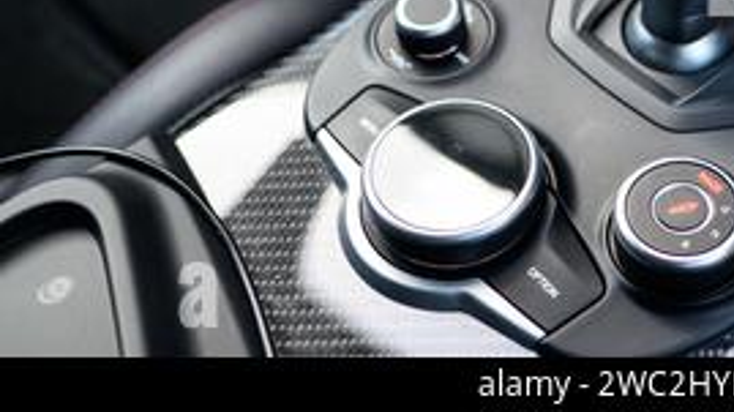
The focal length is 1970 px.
Operator: Depth reading at the black push button @ <549, 274>, in cm?
Robot: 63.2 centimetres.
Operator: Determine whether the rotary control dial @ <683, 227> is located at a distance greater than 40 centimetres from the camera. Reply YES or NO.
Robot: YES.
Operator: I want to know how far the spot at pixel <451, 28> is from the camera. Measure in cm.
Robot: 68.7 centimetres.
